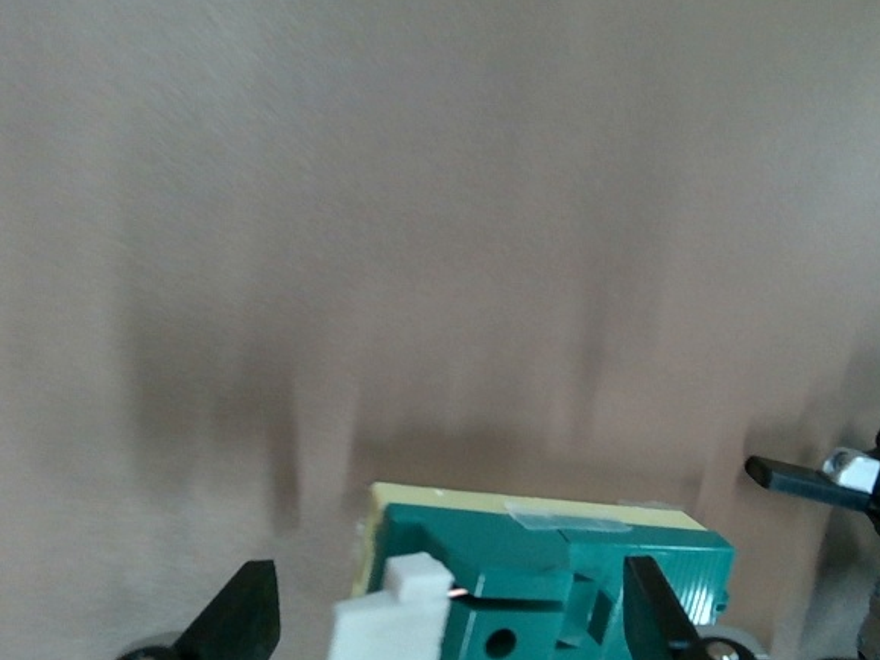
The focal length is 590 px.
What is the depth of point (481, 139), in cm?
17.1
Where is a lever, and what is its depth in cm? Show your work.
Position in the image: (388, 647)
Edges: (333, 620), (441, 642)
Apparent span = √((441 − 333)² + (642 − 620)²) = 110 px
Actual span ≈ 2.7 cm
Distance = focal length × actual span ÷ apparent span = 590 × 2.7 ÷ 110 = 14.5 cm
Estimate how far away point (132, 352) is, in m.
0.149
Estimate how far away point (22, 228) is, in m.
0.137
